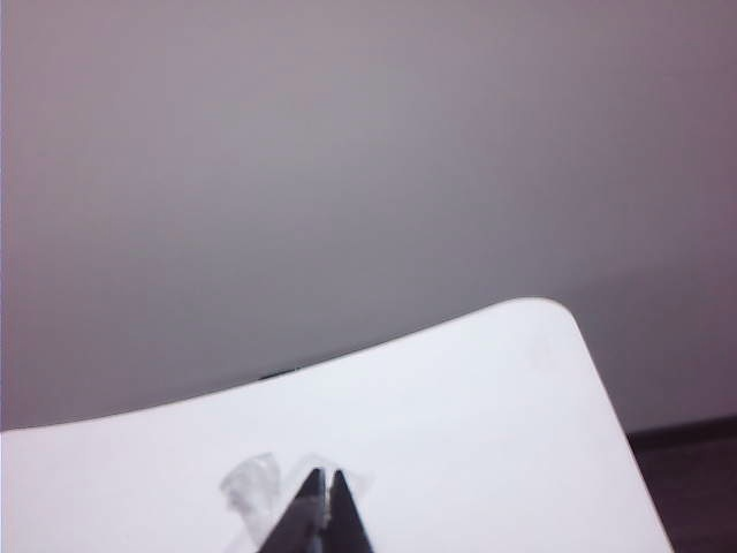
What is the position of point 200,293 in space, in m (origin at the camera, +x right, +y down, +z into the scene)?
(-0.293, 0.031, 0.881)

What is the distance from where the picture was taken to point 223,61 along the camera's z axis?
0.653 meters

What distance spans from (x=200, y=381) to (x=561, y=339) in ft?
2.542

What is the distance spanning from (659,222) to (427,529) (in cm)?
59.5

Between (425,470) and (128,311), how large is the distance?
0.715m

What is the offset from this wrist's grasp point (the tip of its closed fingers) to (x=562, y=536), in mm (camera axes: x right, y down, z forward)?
(119, 117, 214)

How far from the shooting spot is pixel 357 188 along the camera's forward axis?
74.6 centimetres

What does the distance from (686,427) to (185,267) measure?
0.962 metres

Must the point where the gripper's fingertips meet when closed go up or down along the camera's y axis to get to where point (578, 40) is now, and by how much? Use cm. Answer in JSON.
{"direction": "up", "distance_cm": 31.1}

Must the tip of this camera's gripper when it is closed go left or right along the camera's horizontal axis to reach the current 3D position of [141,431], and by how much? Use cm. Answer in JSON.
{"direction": "left", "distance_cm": 23.8}

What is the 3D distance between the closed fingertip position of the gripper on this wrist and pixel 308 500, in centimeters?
1.0

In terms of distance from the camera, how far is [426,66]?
2.111 ft

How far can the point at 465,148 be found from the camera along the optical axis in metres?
0.701

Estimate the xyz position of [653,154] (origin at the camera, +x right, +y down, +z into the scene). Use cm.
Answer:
(36.4, -15.7, 68.9)

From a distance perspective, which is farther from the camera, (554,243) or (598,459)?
(554,243)

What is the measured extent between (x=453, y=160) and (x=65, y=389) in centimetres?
89.1

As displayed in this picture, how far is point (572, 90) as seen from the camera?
64.9 cm

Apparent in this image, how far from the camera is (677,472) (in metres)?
0.993

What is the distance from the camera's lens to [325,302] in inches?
34.45

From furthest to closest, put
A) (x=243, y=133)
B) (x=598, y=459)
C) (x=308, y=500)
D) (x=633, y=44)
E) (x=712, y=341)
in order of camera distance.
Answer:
(x=712, y=341), (x=243, y=133), (x=633, y=44), (x=598, y=459), (x=308, y=500)

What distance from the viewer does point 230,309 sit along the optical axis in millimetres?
898

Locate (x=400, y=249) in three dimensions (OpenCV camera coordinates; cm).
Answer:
(3.8, -3.9, 80.2)

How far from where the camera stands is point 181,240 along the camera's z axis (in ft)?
2.691

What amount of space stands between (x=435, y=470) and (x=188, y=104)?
0.559 metres

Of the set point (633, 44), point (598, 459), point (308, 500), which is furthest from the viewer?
point (633, 44)

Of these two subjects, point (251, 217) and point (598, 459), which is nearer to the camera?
point (598, 459)

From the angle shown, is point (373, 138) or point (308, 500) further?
point (373, 138)
